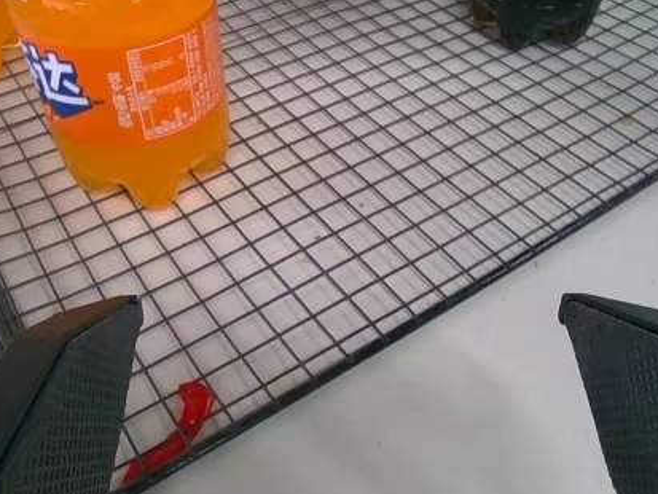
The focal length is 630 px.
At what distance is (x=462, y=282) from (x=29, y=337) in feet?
0.501

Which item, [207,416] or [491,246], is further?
[491,246]

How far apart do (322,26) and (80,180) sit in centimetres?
14.9

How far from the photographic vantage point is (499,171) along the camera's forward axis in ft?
0.800

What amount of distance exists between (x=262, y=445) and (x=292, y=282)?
58 millimetres

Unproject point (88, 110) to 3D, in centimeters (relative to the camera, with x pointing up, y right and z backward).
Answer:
(4.3, -7.6, -19.5)

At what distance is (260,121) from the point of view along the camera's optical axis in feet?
0.868

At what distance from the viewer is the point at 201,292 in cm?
20.6

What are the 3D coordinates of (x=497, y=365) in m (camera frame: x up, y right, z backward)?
(-0.035, 0.049, -0.187)

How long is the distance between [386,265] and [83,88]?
112 mm

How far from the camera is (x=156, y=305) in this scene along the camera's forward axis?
0.201 meters

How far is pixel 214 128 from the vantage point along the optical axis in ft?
0.727

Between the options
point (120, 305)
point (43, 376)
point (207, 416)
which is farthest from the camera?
point (207, 416)

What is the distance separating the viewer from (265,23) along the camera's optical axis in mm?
315

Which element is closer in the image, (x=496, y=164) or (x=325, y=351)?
(x=325, y=351)

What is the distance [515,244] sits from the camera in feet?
0.718

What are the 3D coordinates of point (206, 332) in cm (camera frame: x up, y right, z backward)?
(-2.7, -3.8, -19.5)

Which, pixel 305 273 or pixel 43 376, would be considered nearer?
pixel 43 376

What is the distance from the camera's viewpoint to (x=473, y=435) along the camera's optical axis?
173mm

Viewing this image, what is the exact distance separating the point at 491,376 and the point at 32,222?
0.168 m

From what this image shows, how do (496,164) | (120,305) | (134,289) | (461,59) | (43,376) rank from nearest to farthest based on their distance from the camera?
(43,376) → (120,305) → (134,289) → (496,164) → (461,59)

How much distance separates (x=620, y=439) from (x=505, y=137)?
18.5cm

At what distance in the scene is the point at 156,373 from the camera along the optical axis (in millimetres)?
185
